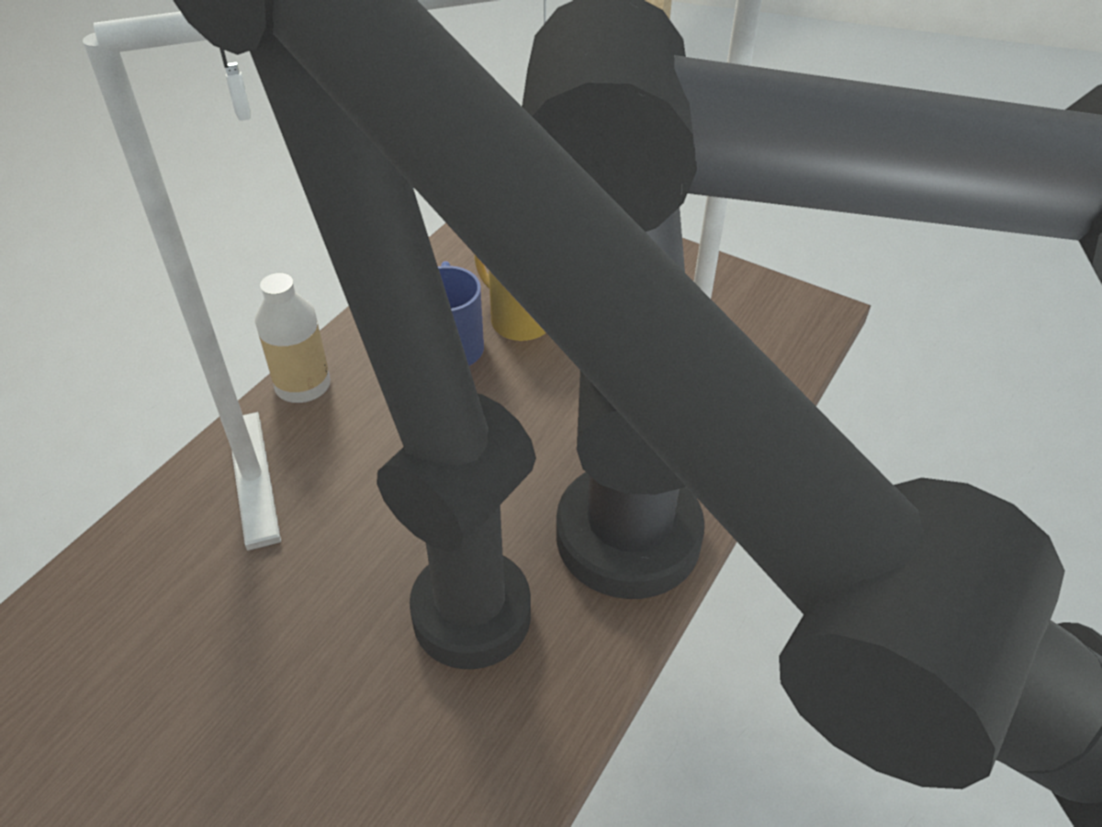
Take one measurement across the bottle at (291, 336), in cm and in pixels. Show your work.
True size ~ 5.6 cm
Edge pixels: (262, 345), (319, 329)
Apparent size = sqrt((319 - 262)**2 + (345 - 329)**2) = 59 px
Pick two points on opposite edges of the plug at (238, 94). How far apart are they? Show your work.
True size ~ 3.7 cm
Edge pixels: (230, 63), (245, 119)
Apparent size = sqrt((245 - 230)**2 + (119 - 63)**2) = 58 px
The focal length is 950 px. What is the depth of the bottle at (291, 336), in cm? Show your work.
Distance from the camera = focal length * true size / apparent size = 950 * 5.6 / 59 = 90.2 cm
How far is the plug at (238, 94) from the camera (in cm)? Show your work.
Distance from the camera = focal length * true size / apparent size = 950 * 3.7 / 58 = 60.6 cm
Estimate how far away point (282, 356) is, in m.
0.924
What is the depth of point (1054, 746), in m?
0.349
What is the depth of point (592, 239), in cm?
36.8
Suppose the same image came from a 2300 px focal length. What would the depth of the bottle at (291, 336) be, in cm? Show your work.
Distance from the camera = focal length * true size / apparent size = 2300 * 5.6 / 59 = 218.3 cm
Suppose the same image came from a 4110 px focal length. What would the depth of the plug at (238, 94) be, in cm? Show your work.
Distance from the camera = focal length * true size / apparent size = 4110 * 3.7 / 58 = 262.2 cm
